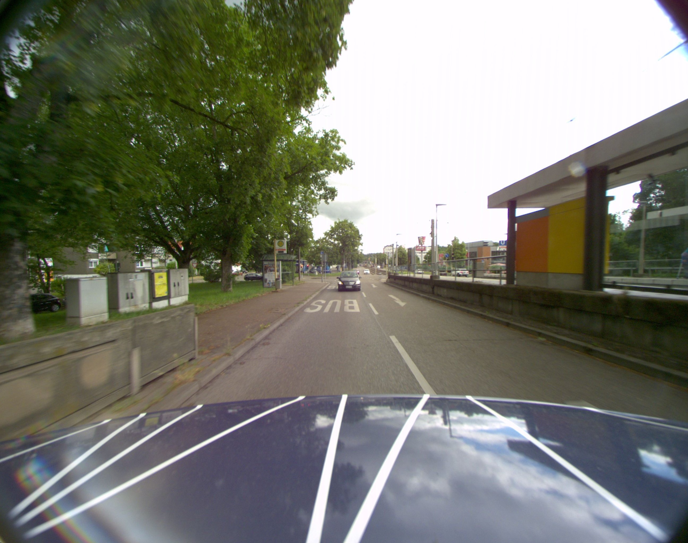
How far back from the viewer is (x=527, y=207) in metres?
6.99

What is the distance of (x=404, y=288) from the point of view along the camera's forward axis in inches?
737

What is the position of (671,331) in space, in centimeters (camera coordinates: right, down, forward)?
(449, 79, 333)

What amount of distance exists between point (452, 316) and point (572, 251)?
3.97 metres

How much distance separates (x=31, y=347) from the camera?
13.5 ft

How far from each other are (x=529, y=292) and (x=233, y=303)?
10792 mm

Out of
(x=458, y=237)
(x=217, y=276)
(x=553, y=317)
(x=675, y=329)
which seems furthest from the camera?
(x=458, y=237)

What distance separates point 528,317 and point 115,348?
798cm

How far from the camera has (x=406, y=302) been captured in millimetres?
12423

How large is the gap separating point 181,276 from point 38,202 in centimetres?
722

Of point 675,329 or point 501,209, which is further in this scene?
point 501,209

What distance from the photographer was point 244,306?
34.6 feet

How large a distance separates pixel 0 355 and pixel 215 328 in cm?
339

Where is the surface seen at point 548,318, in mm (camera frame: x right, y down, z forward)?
(4630, 1015, 5508)

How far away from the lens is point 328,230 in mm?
66749

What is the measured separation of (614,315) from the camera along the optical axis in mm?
4025

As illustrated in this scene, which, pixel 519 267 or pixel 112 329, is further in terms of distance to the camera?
pixel 519 267

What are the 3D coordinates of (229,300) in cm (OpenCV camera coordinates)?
(-526, 116, 1094)

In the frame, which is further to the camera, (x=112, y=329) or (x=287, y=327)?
(x=287, y=327)

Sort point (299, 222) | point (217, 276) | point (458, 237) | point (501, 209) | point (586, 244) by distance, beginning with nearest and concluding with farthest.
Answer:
point (586, 244) < point (501, 209) < point (299, 222) < point (217, 276) < point (458, 237)

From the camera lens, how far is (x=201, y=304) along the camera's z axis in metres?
10.0

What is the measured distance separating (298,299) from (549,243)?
11117 mm

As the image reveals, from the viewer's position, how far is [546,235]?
5777 millimetres
